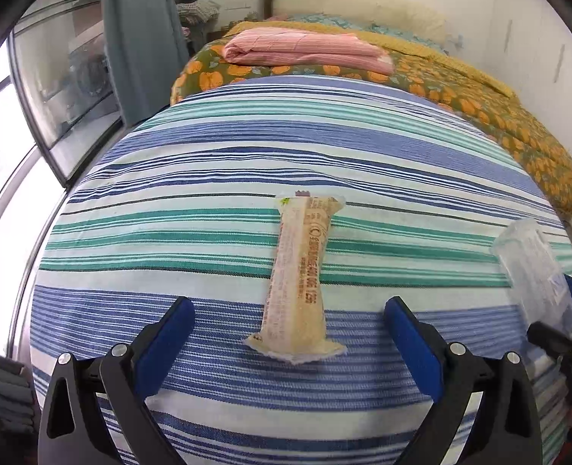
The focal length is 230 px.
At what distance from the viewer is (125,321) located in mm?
103

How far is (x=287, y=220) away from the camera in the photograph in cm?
12.1

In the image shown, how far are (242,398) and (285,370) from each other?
0.025 metres

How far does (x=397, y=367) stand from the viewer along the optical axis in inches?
3.64

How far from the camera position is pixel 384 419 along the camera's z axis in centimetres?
7.6

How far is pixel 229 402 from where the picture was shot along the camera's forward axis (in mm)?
84

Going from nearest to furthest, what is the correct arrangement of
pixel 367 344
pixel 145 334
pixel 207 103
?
pixel 145 334
pixel 367 344
pixel 207 103

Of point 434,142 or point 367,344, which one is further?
point 434,142

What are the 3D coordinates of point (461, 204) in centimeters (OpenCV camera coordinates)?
(15.7, -2.6, 16.4)

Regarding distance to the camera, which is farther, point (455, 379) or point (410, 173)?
point (410, 173)

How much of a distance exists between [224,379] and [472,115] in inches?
25.00

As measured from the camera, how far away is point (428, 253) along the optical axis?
0.133m

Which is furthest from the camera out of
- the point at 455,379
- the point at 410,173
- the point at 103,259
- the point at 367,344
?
the point at 410,173

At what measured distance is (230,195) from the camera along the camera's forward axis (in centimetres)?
16.0

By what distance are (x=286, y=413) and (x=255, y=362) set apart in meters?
0.029

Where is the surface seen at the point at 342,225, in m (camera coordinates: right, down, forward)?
(0.036, -0.005, 0.145)

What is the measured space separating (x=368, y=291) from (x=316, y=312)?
1.66 inches

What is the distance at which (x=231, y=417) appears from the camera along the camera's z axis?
0.079 metres

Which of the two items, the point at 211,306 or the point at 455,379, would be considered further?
the point at 211,306

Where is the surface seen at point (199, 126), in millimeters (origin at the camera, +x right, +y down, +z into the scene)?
(-96, -118, 226)

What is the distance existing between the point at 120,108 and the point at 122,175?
5.051 ft

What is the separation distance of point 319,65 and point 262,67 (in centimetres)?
11.2

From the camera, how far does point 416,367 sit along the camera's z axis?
0.070 metres
